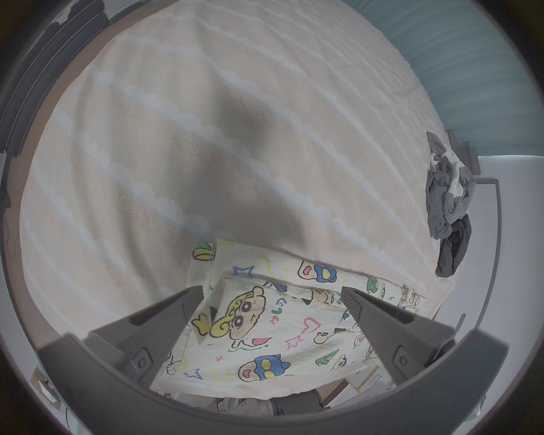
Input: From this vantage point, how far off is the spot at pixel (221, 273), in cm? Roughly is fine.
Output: 12 cm.
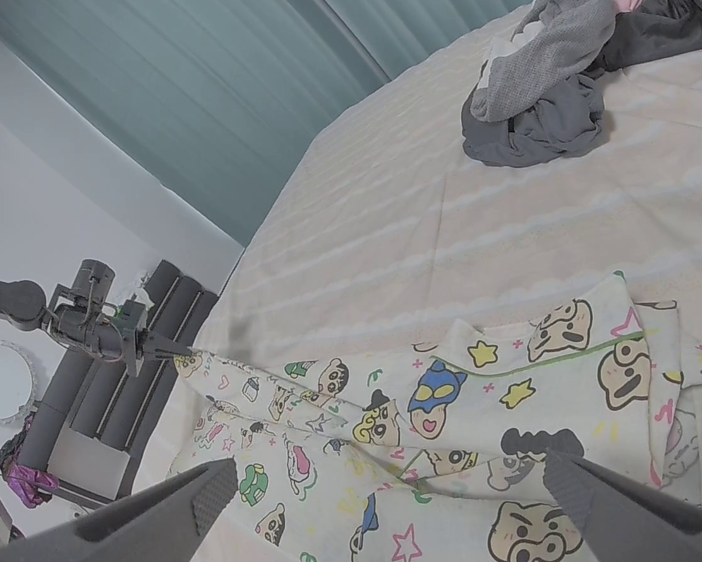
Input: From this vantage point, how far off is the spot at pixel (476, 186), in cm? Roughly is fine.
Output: 37 cm.
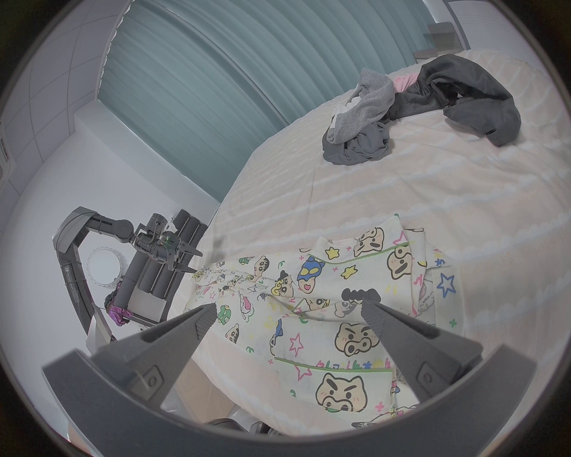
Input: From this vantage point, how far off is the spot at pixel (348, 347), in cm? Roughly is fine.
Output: 13 cm.
